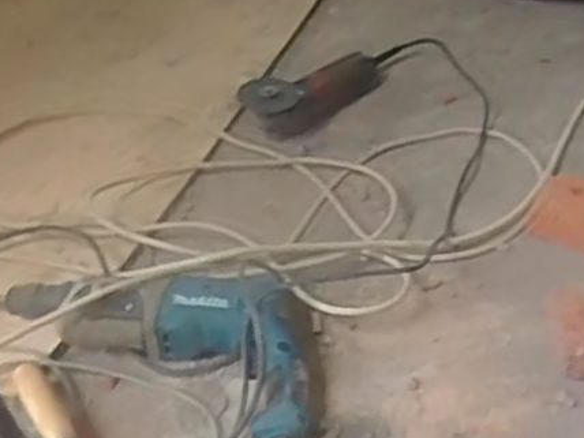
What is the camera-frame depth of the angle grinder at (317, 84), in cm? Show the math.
Edge pixels: (242, 106), (378, 70)
Physical size across the line of sight ≈ 22.0 cm
Size in pixels = √((378 − 242)² + (106 − 70)²) = 141 px
Focal length ≈ 840 px
Depth = focal length × physical size / size in pixels = 840 × 22.0 / 141 = 131.1 cm
